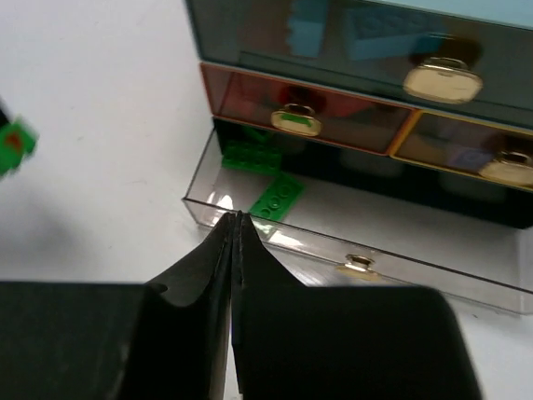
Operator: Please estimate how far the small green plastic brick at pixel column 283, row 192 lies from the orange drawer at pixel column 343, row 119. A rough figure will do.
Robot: roughly 116 mm
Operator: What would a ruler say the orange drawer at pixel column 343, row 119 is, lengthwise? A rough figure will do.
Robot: roughly 159 mm
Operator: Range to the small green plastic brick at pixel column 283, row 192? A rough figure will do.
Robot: roughly 382 mm
